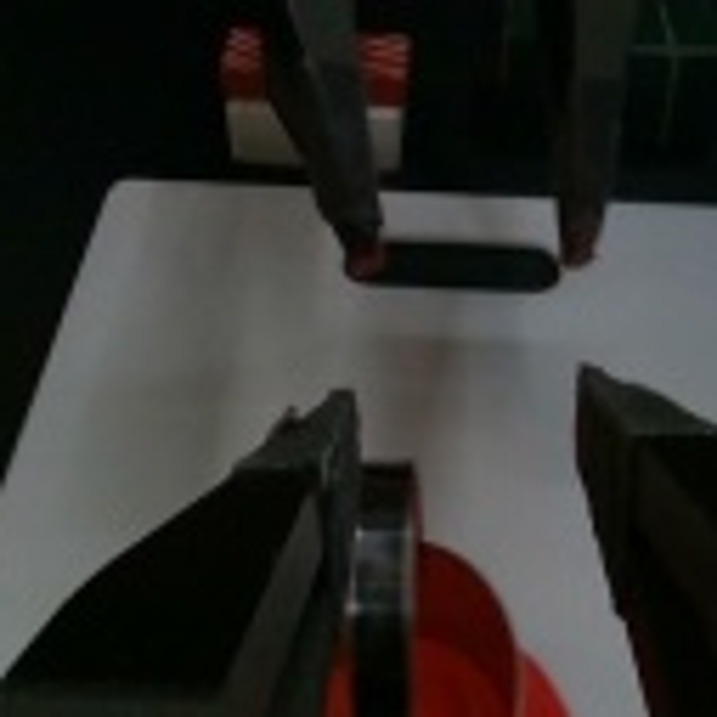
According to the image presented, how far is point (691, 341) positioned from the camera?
298mm

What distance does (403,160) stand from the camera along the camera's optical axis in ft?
1.190

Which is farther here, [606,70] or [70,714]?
[606,70]

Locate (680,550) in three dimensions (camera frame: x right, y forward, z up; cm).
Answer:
(3.7, 10.1, -1.7)

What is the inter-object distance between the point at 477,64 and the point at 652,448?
12.43 inches

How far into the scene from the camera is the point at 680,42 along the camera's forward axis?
35.7 cm

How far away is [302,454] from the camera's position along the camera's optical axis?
11.6 cm

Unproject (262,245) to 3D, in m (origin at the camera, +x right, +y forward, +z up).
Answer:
(-0.036, 0.335, 0.032)

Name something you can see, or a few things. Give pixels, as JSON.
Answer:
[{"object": "cutter", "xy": [386, 640]}]

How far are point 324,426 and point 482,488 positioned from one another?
0.150 m

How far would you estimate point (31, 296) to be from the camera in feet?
1.066

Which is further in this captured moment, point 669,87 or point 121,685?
point 669,87

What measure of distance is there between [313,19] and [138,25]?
0.937 feet

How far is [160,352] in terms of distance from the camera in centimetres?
30.5

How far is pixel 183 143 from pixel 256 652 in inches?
12.27

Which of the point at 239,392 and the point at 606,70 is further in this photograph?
the point at 239,392

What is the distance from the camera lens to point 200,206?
350 mm

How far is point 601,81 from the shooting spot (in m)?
0.180
